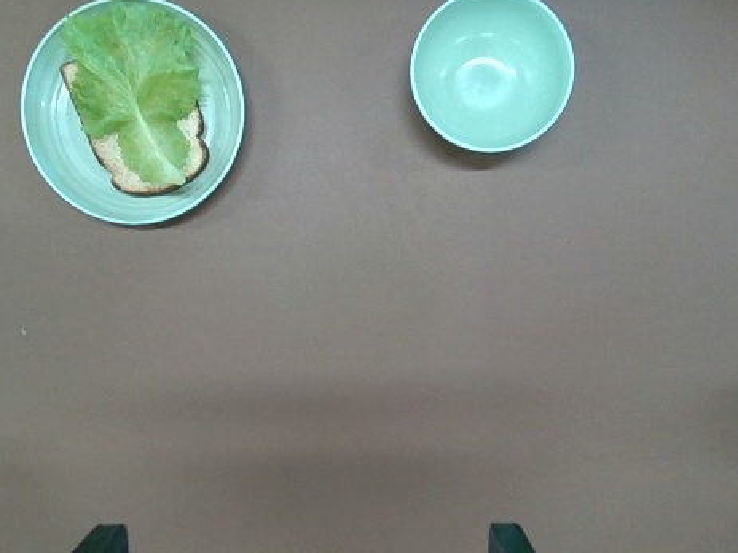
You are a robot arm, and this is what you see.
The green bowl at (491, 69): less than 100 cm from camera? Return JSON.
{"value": true}

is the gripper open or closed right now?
it's open

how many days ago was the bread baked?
i can't tell from the photo when the bread was baked.

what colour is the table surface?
the surface is a greyish brown.

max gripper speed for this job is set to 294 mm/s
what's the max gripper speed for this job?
294 mm/s

